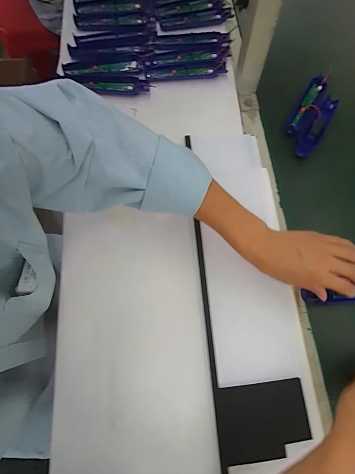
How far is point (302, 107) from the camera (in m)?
0.531
